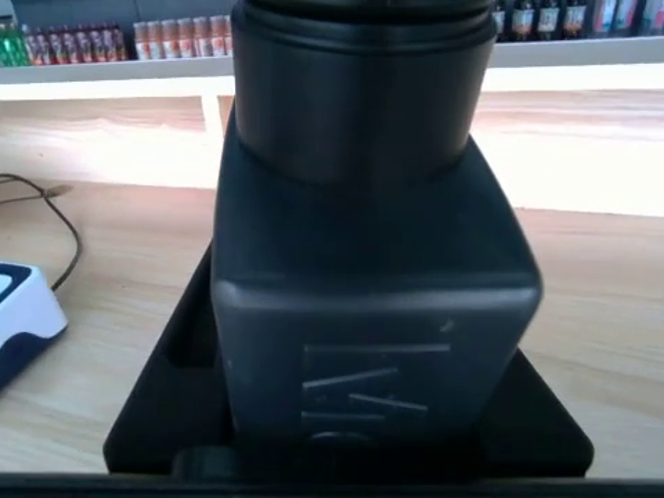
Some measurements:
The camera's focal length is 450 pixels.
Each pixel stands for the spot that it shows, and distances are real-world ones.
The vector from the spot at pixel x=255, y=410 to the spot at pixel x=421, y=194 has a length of 3.9cm.
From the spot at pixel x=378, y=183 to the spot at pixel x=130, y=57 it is 231.7cm.
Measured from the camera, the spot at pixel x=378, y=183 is 6.2cm away.
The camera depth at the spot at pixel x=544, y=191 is 49.1cm.
